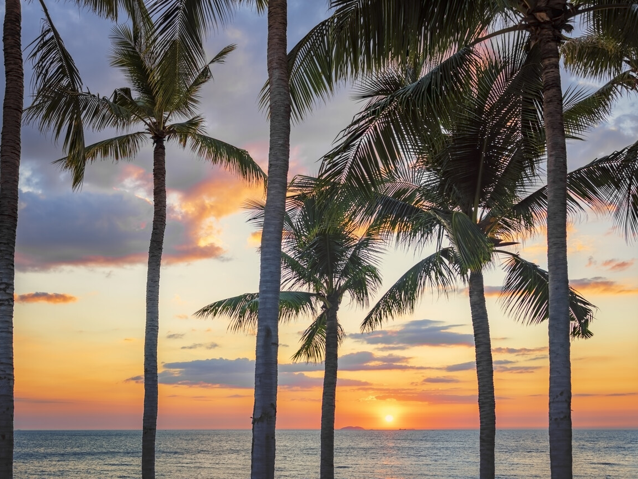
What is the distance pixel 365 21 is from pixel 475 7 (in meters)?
1.65

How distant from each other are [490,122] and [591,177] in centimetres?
218

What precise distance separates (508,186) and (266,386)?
760cm

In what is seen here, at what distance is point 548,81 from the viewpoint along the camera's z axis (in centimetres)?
940

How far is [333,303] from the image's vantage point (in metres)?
22.1

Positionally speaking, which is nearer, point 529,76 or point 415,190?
point 529,76

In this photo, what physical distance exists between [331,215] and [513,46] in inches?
166

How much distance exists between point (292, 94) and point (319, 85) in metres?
0.46

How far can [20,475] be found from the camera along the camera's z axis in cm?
5249

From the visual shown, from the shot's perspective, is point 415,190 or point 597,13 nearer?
point 597,13

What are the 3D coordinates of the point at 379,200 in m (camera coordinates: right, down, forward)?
(1.38, -0.91, 15.48)

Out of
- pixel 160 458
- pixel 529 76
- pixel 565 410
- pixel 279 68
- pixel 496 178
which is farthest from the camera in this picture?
pixel 160 458

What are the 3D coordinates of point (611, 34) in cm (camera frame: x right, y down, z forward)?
(468, -328, 1071)

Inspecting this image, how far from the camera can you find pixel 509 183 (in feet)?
45.6

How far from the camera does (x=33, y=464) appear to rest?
63.9 meters

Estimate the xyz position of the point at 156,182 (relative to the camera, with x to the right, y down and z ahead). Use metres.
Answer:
(-4.06, -1.42, 16.97)

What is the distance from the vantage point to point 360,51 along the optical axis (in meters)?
10.4

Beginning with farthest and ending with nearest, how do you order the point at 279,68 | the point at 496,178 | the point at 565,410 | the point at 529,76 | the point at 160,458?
the point at 160,458
the point at 496,178
the point at 529,76
the point at 279,68
the point at 565,410

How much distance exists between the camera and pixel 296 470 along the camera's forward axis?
58847 millimetres

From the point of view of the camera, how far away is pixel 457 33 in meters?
10.3

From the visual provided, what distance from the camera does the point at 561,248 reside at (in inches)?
350

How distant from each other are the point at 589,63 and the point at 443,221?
5992 millimetres

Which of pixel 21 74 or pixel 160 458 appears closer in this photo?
pixel 21 74
